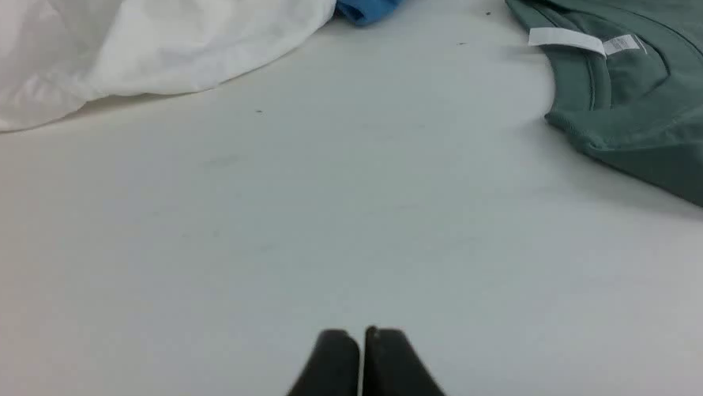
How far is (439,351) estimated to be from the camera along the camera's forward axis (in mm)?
280

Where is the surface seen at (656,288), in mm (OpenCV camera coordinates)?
(127, 38, 300)

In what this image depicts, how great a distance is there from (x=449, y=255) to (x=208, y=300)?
10.8cm

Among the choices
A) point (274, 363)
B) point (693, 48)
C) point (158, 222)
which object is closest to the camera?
point (274, 363)

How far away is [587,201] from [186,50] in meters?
0.248

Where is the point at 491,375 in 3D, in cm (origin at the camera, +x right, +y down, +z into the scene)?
(5.3, 6.7, 27.0)

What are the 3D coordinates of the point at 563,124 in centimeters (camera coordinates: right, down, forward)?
(11.3, -3.9, 38.2)

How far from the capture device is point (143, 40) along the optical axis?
41.7cm

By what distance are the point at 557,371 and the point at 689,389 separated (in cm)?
4.6

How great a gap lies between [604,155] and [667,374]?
0.122 metres

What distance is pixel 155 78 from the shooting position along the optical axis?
1.364 feet

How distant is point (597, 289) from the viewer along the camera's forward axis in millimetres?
301

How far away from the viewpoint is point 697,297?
0.970 ft

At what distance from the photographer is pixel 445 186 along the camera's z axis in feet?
1.169

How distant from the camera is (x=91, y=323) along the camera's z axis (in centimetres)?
29.8

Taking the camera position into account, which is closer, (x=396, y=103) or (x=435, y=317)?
(x=435, y=317)

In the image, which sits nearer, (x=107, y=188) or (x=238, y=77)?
(x=107, y=188)

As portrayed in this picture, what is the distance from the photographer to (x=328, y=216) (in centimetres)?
34.2

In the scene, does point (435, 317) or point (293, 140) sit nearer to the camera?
point (435, 317)

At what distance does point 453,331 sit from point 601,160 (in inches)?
5.36

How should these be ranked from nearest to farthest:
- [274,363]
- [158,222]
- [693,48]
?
[274,363] < [158,222] < [693,48]

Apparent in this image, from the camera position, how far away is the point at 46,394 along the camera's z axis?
0.273 metres

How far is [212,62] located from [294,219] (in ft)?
0.474
